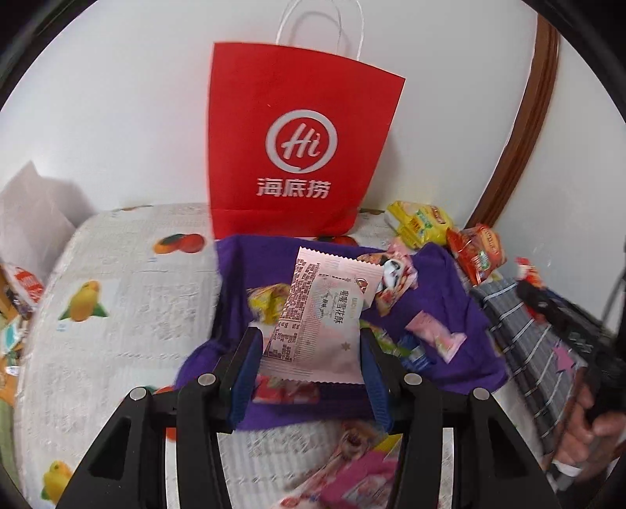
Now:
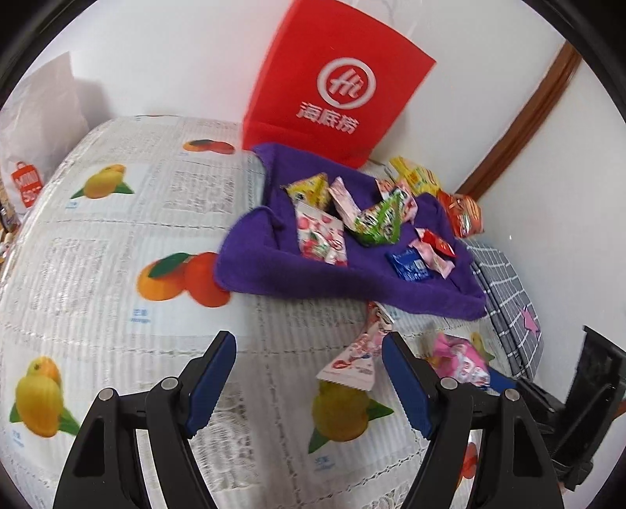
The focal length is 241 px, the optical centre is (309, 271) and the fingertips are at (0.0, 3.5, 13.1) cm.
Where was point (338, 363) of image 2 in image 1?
[288, 501]
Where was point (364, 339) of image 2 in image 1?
[321, 475]
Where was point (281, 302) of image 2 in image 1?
[243, 432]
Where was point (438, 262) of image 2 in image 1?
[441, 344]
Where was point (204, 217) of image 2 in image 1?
[167, 344]
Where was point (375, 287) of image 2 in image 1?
[351, 409]
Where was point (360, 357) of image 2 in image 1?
[311, 496]
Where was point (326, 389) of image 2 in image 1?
out of view
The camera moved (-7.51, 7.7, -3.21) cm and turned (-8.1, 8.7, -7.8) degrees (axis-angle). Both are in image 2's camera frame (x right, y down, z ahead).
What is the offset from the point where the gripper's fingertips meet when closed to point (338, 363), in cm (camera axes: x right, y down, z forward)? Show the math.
Match in image 1: (288, 501)
Lens distortion: too large to triangulate
Depth by eye ≈ 16.4 cm
Right of the camera ≈ 2.1 cm
Down from the camera ≈ 6.6 cm
From the fingertips = (right, down, depth) − fingertips = (2.1, 6.6, 16.4) − (0.0, 3.5, 13.1) = (2.1, 3.1, 3.3) cm
Between the fingers? no
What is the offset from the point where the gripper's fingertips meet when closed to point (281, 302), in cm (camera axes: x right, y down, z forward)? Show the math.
Match in image 1: (243, 432)
Lens distortion: too large to triangulate
Depth by eye ≈ 20.2 cm
Right of the camera = (x − centre x) × depth / focal length = (281 − 309) × 20.2 / 241 = -2.3 cm
Down from the camera = (y − centre y) × depth / focal length = (302 − 271) × 20.2 / 241 = 2.6 cm
From the fingertips = (right, down, depth) − fingertips = (-2.3, 2.6, 20.2) − (0.0, 3.5, 13.1) = (-2.3, -0.9, 7.1) cm
Between the fingers? no
